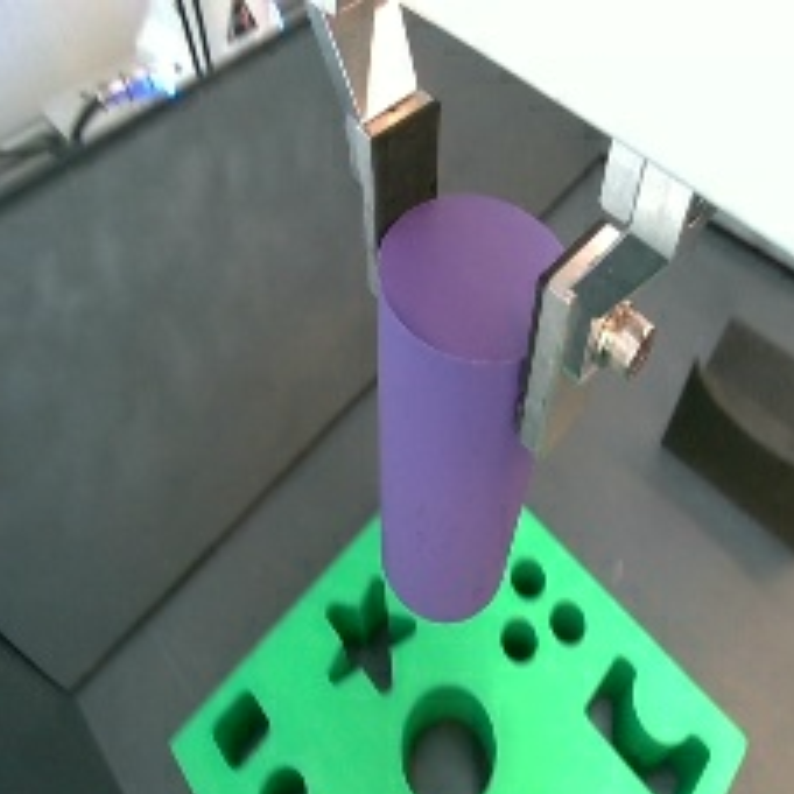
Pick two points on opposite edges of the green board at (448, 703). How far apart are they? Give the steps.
Real size ≈ 28.9 cm
Edges: (208, 703), (711, 703)
Size in the image = 711 - 208 = 503 px
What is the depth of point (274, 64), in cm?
42.0
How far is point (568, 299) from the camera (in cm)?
10.7
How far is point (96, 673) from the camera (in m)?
0.37
